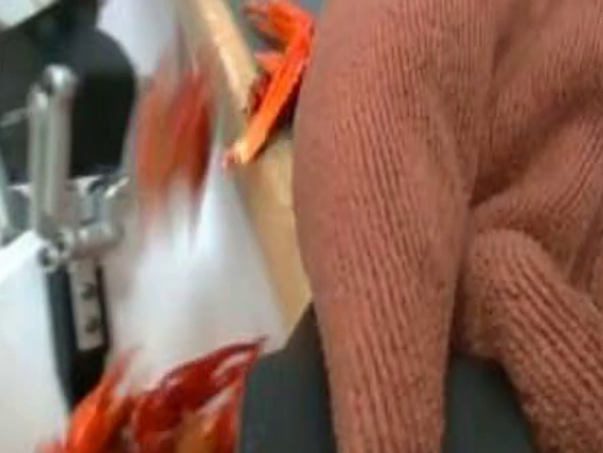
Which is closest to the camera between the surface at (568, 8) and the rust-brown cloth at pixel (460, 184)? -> the rust-brown cloth at pixel (460, 184)
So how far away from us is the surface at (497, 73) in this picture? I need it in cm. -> 14.6 centimetres
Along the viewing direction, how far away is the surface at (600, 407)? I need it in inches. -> 4.0 inches
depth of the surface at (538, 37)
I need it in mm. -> 159 millimetres
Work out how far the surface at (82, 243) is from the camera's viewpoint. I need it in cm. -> 28.7 centimetres
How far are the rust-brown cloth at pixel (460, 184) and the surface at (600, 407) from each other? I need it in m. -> 0.036 metres
